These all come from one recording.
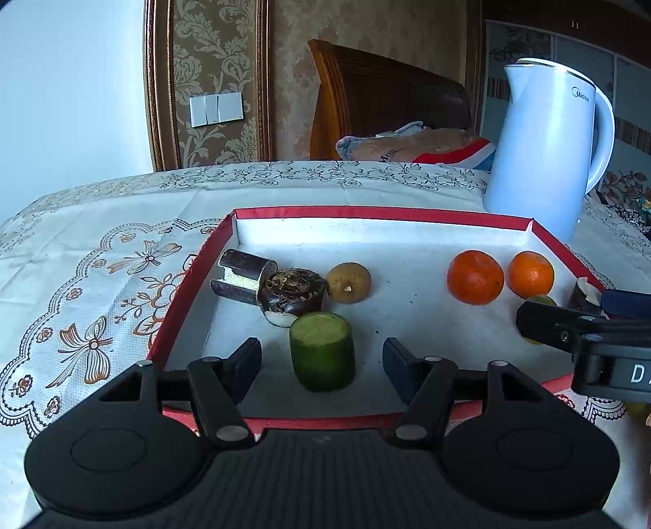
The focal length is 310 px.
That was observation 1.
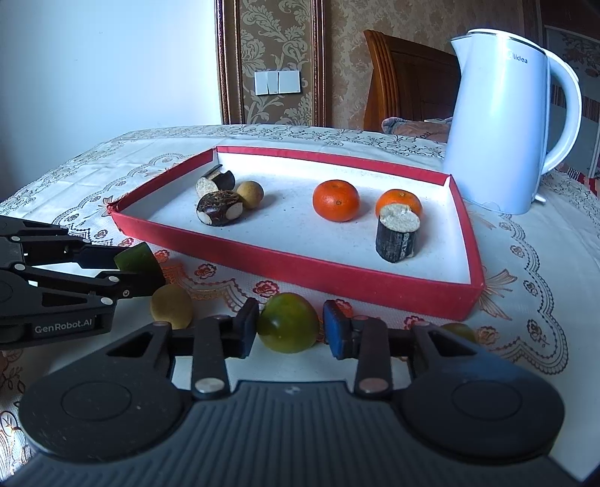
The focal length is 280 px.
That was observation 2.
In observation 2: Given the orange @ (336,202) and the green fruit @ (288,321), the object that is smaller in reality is the green fruit.
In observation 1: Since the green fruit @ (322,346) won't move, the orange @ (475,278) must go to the left in the image to meet it.
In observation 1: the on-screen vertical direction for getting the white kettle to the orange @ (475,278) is down
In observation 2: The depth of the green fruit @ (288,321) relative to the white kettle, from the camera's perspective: closer.
